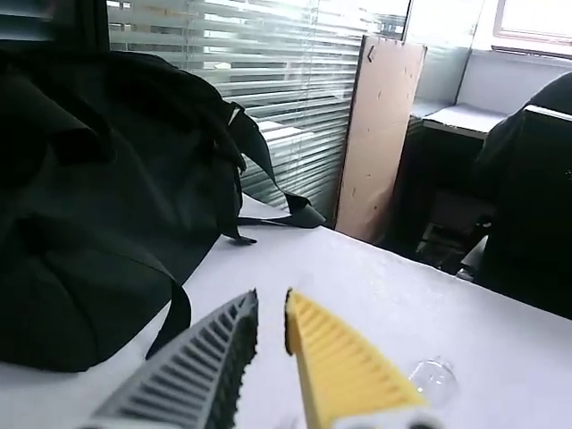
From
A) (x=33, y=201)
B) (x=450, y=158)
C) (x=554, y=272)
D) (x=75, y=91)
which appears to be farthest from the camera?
(x=450, y=158)

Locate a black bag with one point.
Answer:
(90, 223)

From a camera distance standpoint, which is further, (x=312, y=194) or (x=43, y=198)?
(x=312, y=194)

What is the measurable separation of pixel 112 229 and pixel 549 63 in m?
1.918

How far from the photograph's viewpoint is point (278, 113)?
0.796m

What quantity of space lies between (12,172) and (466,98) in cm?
196.6

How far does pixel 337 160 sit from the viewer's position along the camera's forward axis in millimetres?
1039

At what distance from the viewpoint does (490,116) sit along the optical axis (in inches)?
67.33

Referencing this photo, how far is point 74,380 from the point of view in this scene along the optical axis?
0.302 metres

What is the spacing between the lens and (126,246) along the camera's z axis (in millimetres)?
317

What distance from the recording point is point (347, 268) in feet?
1.575

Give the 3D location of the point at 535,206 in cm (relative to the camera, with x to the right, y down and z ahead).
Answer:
(33.8, -1.3, 55.2)

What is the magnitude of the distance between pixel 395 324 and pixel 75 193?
31.9 centimetres

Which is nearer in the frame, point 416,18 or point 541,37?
point 416,18

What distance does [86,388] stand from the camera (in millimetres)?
297

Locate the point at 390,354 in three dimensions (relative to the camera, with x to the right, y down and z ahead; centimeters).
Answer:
(9.2, 12.4, 36.3)

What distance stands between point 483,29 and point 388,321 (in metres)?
1.855

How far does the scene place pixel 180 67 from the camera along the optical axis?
0.582m
